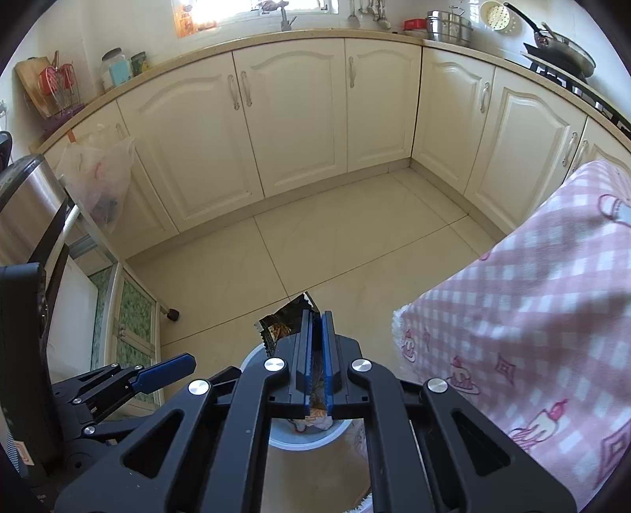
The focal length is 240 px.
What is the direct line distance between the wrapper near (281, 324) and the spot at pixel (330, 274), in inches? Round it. Approx. 30 inches
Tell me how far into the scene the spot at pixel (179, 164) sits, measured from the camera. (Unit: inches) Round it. Approx. 31 inches
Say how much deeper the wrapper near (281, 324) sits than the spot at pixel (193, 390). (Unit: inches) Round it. Approx. 3 inches
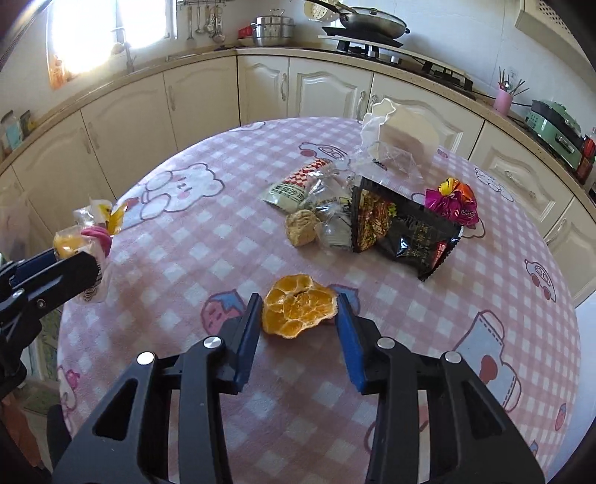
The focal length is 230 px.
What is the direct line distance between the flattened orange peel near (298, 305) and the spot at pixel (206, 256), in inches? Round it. Approx. 3 inches
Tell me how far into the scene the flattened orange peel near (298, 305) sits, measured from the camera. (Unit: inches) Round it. Approx. 5 inches
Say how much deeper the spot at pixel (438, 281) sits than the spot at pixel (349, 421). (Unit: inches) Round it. Approx. 2 inches
